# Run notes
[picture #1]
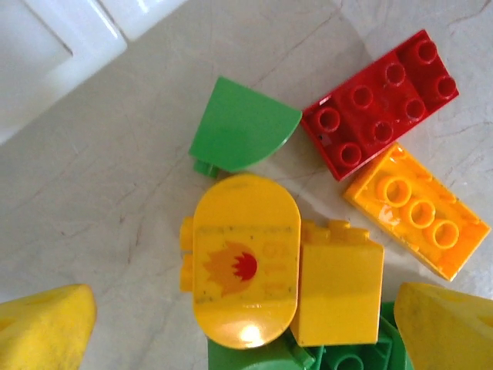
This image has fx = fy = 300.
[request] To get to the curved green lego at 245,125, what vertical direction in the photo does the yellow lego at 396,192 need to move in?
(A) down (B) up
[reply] (B)
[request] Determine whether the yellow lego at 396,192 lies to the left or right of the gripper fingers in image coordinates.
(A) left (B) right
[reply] (B)
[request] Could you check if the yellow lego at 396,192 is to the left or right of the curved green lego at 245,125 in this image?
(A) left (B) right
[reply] (B)
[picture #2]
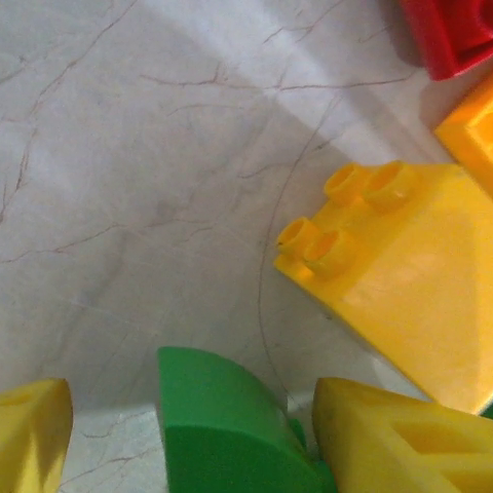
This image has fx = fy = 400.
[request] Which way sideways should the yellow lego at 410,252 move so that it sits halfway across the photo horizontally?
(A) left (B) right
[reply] (A)
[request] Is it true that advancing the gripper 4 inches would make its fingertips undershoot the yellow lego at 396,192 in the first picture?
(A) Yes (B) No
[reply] (B)
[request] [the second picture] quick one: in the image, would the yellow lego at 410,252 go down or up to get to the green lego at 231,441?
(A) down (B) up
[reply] (A)
